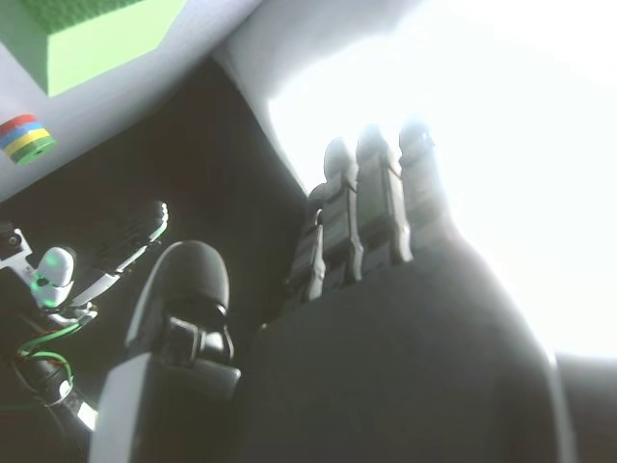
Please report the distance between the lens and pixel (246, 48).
Approximately 494 mm.

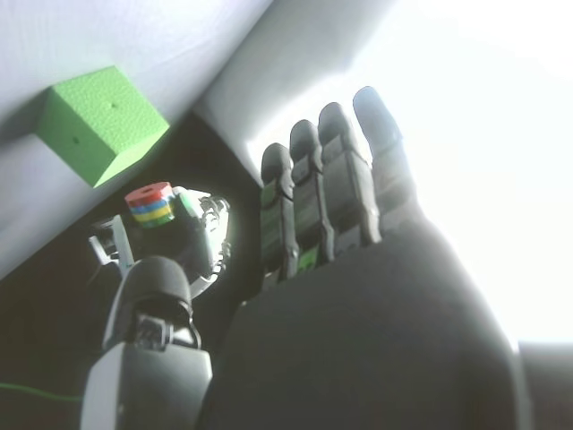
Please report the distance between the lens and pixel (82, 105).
Approximately 216 mm.

